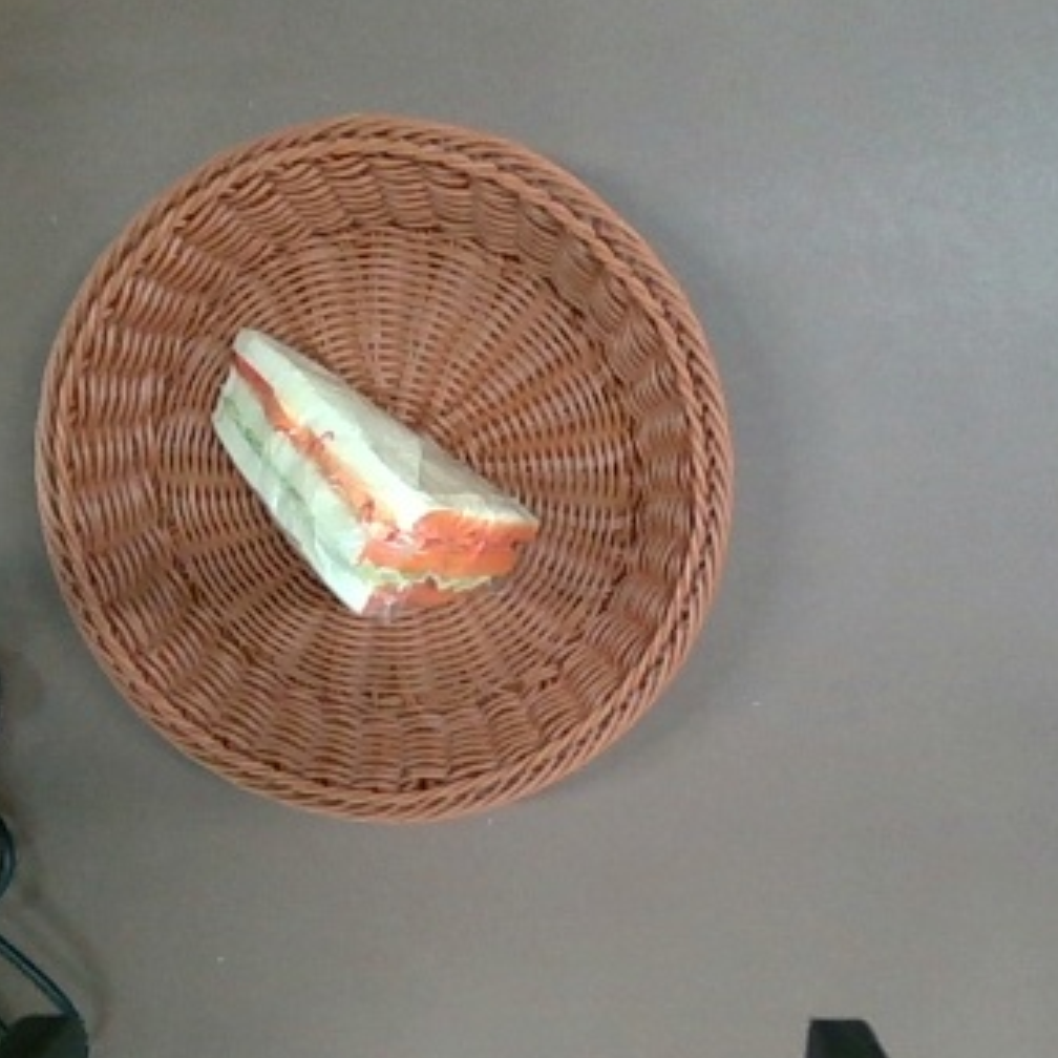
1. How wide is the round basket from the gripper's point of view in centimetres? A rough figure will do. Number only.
29
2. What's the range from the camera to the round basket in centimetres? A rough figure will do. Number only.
52
